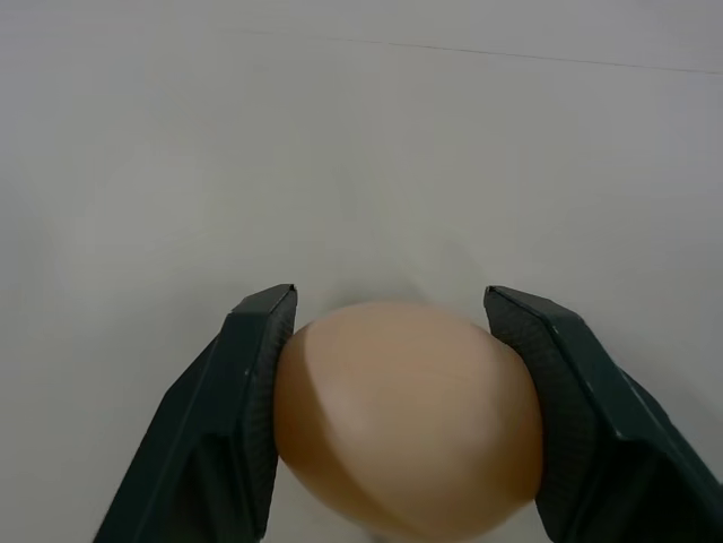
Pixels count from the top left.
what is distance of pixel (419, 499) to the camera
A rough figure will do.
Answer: About 0.06 m
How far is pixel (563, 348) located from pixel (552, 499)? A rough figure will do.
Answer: About 0.02 m
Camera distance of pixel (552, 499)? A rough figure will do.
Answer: About 0.07 m
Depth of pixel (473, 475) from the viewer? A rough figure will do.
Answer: About 0.06 m
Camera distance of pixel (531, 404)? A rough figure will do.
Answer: About 0.07 m
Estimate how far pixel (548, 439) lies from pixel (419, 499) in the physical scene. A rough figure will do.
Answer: About 0.02 m
